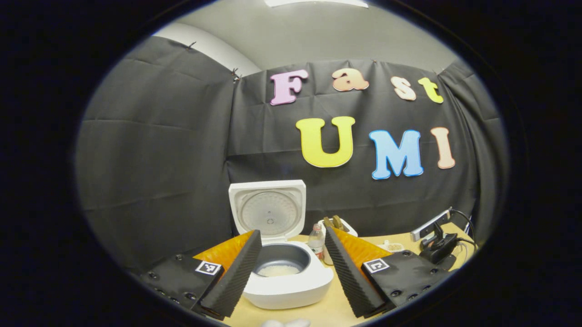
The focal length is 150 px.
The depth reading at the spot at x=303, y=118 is 0.877m.
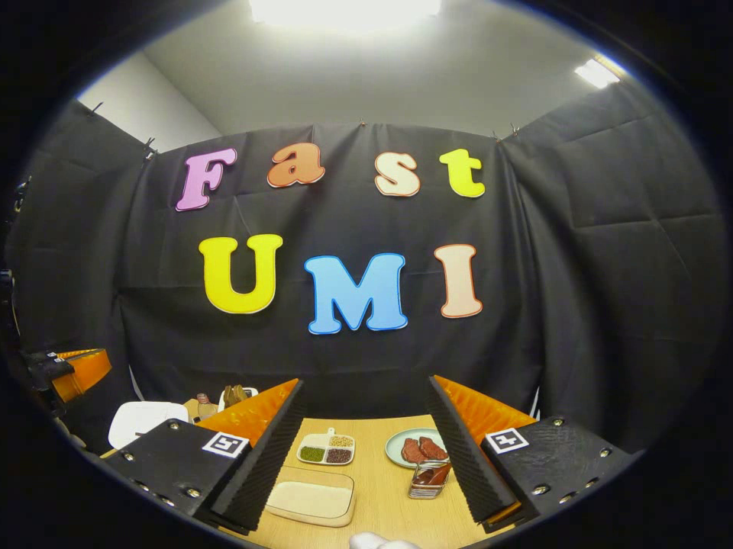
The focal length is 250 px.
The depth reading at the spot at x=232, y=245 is 0.787m.
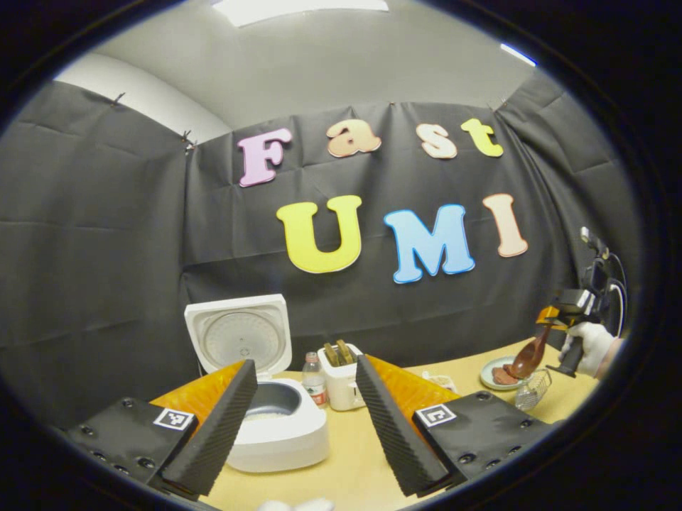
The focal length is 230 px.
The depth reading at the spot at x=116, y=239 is 0.535m.
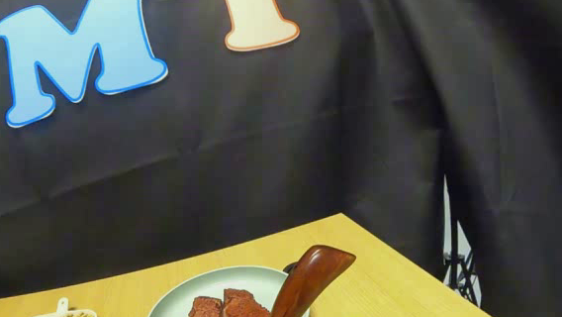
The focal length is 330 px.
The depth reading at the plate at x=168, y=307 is 0.341m.
